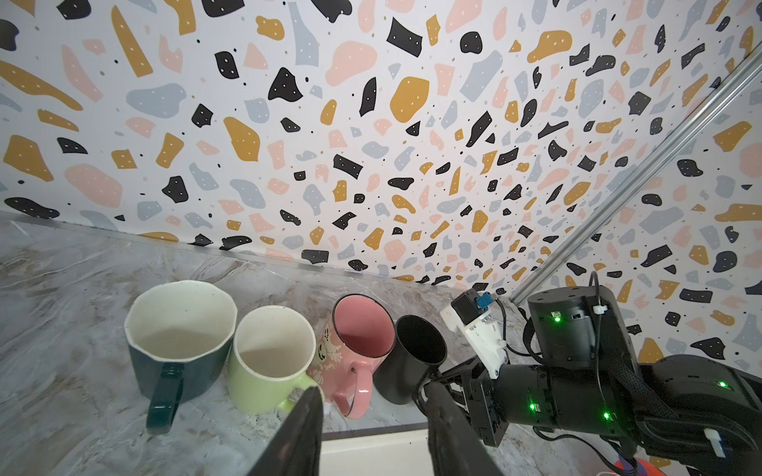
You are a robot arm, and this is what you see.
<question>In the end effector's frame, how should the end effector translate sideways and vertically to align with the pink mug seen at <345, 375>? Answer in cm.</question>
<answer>left by 3.4; down by 17.8</answer>
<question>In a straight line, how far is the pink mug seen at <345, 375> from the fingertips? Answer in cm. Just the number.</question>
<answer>24.1</answer>
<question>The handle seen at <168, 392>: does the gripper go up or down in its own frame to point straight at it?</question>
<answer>down</answer>
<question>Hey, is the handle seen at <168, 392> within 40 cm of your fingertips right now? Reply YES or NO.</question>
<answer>YES.</answer>
